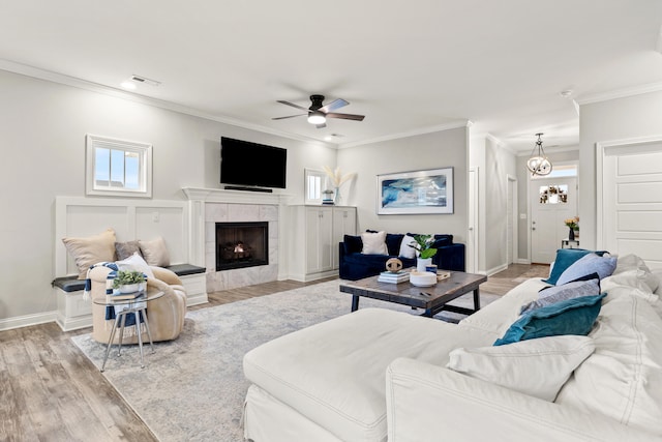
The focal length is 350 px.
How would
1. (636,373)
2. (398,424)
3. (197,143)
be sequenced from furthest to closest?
1. (197,143)
2. (398,424)
3. (636,373)

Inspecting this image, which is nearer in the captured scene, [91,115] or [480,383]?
[480,383]

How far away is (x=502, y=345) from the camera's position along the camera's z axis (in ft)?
4.10

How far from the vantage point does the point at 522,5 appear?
2.54m

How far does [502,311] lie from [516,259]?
6.69 meters

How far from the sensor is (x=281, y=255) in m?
6.09

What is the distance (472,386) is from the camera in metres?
1.02

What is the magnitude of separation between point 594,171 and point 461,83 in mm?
2046

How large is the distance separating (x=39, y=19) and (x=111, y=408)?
2.91 metres

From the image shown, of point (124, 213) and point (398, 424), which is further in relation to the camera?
point (124, 213)

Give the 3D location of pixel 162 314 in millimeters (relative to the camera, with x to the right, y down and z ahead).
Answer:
(-1429, 791, 2971)

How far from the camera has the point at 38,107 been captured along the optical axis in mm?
3654

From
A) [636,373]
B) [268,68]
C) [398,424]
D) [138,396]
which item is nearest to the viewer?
[636,373]

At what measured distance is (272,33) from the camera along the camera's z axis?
2939 mm

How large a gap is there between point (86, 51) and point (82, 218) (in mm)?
1775

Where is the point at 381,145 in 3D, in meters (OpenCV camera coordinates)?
(0.95, -1.44, 6.65)

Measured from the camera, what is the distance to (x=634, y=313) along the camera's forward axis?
1.29 meters

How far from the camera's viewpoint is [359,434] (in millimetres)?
1171

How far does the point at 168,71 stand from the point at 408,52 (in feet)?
8.11

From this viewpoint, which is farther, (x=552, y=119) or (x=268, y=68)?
(x=552, y=119)

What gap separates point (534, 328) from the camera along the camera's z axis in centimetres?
124

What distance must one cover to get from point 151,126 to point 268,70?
1.92 m

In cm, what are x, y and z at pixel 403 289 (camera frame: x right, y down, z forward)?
(65, 61, 312)
